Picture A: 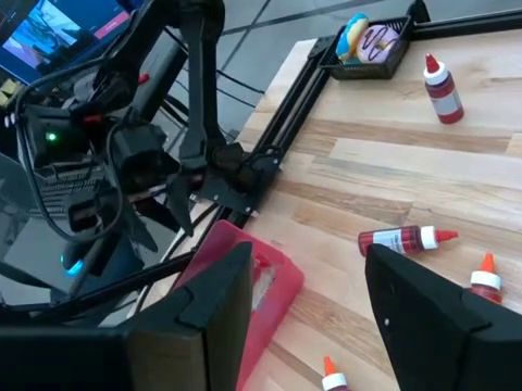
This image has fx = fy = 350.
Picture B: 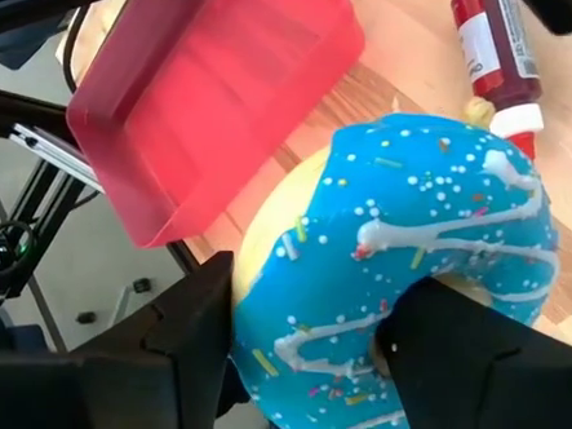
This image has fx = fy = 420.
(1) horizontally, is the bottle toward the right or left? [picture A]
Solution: right
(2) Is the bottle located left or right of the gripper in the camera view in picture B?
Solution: right
